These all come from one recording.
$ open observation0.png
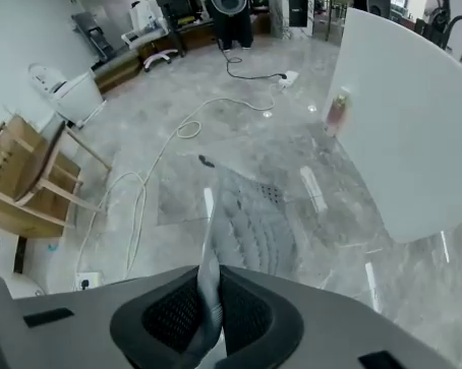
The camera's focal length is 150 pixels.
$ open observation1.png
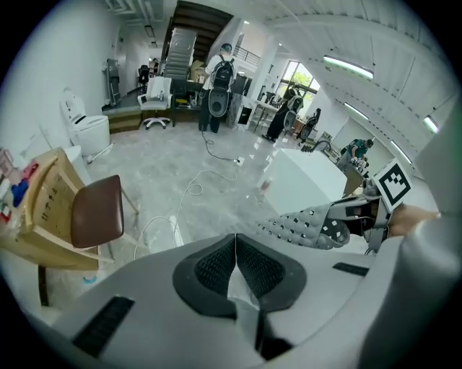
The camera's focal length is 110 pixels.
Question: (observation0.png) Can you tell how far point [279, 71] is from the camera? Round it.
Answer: 108 centimeters

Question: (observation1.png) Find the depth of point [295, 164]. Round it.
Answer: 92 centimeters

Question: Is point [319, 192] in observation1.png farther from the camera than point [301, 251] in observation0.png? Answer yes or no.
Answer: Yes

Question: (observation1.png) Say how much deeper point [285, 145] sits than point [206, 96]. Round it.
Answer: 148 centimeters

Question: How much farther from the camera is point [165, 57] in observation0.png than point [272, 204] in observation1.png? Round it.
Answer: 30 centimeters

